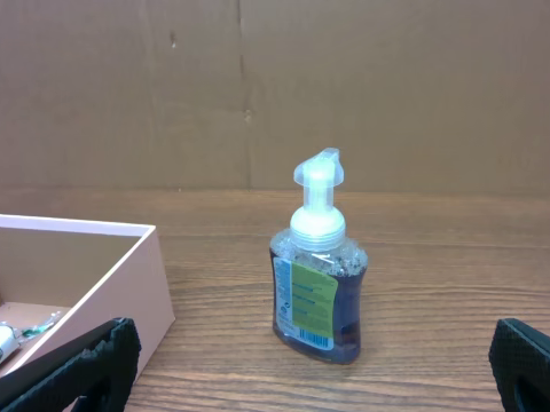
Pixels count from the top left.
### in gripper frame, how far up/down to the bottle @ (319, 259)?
You'd move 3.2 inches down.

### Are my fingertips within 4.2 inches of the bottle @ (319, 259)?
no

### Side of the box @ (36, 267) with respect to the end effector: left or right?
Going by the photo, left.

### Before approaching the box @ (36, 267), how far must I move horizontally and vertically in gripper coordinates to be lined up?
Move the gripper 10.2 inches left and 5.0 inches down.

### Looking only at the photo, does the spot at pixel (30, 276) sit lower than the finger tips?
No.

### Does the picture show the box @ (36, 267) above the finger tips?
Yes.

